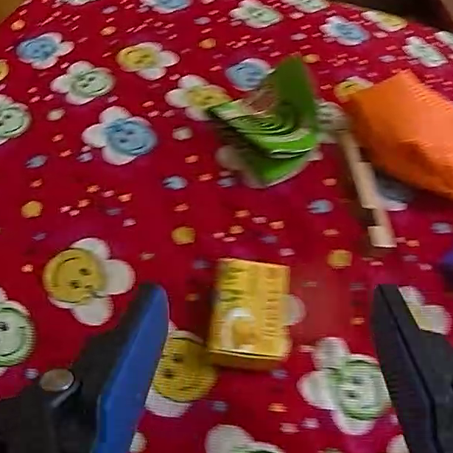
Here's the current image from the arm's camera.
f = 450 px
Question: If the fingers spread to 40 mm, is the small yellow box at [248, 334] too wide for them?
[a] Yes
[b] No
Answer: b

Question: Taking the small yellow box at [248, 334] as the fixed target, in which direction, right or left, must the red flowered cloth at [72, 171] travel within the frame?
[a] left
[b] right
Answer: b

Question: From the small yellow box at [248, 334], which vertical direction in the image leads to the red flowered cloth at [72, 171]? Pick up or down.
[a] down
[b] up
Answer: b

